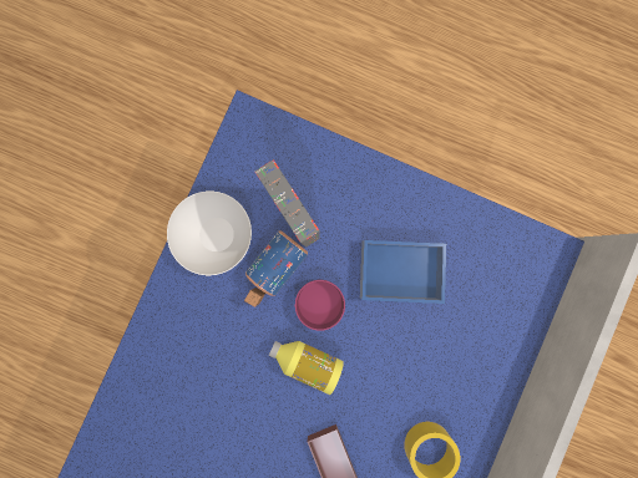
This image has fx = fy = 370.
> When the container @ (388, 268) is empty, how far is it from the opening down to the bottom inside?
1.5 inches
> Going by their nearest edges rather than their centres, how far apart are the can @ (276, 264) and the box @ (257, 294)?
0.4 inches
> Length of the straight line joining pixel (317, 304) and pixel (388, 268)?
6.4 inches
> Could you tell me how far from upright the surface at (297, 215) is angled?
90 degrees
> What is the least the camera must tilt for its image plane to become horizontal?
3 degrees
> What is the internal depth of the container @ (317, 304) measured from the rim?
1.6 inches
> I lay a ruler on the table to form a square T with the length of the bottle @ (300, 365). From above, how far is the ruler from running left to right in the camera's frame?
66 degrees
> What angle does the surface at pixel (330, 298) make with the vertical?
89 degrees
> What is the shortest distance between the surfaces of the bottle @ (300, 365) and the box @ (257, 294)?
3.1 inches
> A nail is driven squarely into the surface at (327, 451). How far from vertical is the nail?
0 degrees
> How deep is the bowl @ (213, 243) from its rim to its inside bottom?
2.1 inches
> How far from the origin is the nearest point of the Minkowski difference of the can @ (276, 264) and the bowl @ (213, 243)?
0.8 inches
